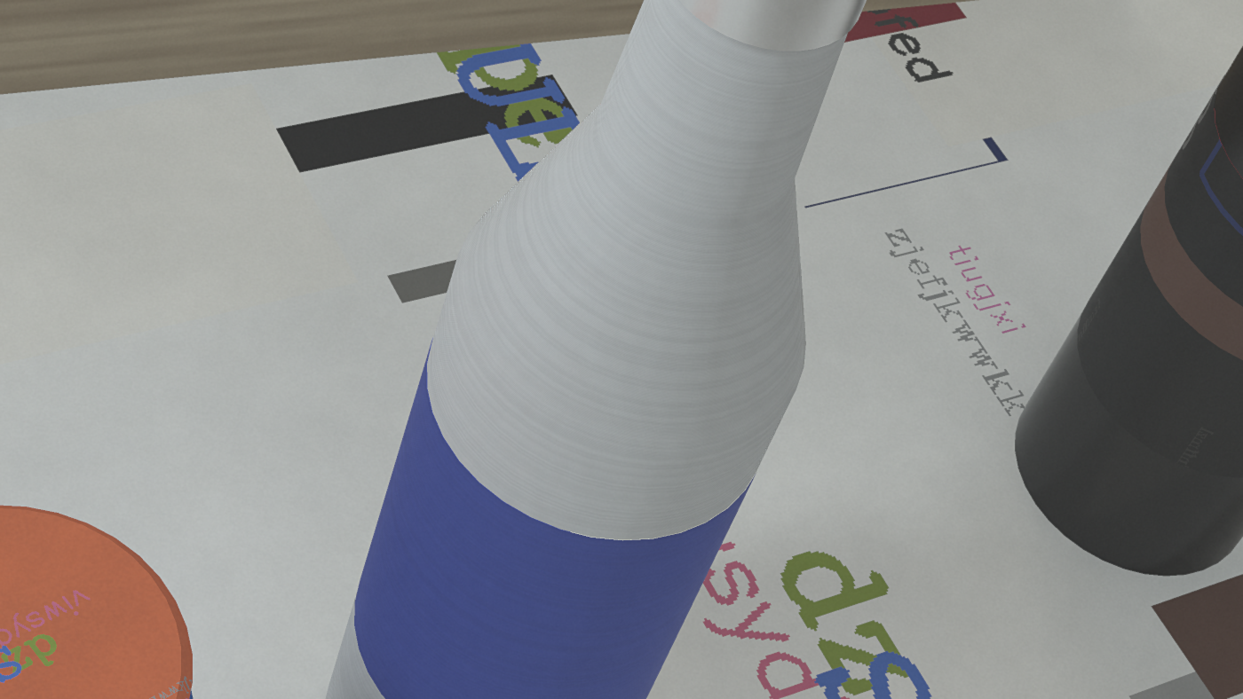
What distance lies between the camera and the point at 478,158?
24.52 inches

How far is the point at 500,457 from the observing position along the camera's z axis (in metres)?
0.41

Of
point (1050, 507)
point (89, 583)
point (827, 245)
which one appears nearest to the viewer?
point (89, 583)

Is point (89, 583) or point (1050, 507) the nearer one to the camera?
point (89, 583)

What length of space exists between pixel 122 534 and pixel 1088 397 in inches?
8.49

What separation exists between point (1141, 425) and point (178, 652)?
24.7 centimetres

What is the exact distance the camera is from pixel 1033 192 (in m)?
0.66

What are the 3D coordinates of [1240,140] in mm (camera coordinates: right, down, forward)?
(125, -42, 510)

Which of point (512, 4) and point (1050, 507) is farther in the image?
point (512, 4)

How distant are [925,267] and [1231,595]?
112 mm

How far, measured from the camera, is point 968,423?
0.61 m

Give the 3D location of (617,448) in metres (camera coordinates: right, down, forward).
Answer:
(-0.001, 0.016, 0.397)

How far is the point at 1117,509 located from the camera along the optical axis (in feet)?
1.90

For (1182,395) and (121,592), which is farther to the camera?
(1182,395)

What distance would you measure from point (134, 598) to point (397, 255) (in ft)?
0.67

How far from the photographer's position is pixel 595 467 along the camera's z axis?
40.1 centimetres

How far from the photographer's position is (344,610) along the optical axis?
1.744ft

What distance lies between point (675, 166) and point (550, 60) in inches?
11.26

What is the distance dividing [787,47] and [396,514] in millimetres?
136

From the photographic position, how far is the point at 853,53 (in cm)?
68.1

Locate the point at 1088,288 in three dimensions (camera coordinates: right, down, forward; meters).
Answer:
(0.119, -0.016, 0.647)

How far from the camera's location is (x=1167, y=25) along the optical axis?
28.42 inches

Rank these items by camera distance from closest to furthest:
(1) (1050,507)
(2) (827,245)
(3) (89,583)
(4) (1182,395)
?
(3) (89,583) → (4) (1182,395) → (1) (1050,507) → (2) (827,245)
